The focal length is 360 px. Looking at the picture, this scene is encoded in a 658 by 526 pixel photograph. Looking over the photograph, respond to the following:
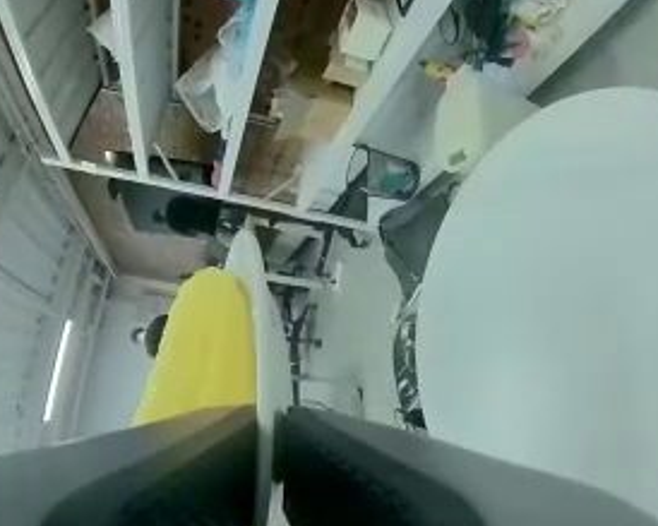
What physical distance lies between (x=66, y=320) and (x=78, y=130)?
2.724 metres

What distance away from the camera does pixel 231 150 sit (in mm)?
1384

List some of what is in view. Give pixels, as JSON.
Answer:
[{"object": "thin pale round plate", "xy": [265, 347]}]

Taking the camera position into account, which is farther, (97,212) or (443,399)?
(97,212)

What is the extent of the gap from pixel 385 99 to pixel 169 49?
1.125 metres

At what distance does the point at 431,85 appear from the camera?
4.903ft

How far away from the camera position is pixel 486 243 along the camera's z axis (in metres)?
0.468

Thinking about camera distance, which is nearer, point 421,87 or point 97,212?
point 421,87

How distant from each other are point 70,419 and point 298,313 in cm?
323.9

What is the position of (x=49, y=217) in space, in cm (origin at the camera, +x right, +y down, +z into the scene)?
(-292.6, -44.5, 312.2)

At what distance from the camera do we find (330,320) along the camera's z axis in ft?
8.698

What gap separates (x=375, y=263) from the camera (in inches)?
83.61

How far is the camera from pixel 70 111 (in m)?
1.387

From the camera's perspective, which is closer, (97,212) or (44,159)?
(44,159)

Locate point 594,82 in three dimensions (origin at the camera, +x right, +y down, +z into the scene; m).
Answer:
(0.820, -0.521, 0.918)

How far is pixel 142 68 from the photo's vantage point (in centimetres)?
115.8

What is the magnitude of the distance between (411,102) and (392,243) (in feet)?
2.274

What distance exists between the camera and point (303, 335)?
3.124 m
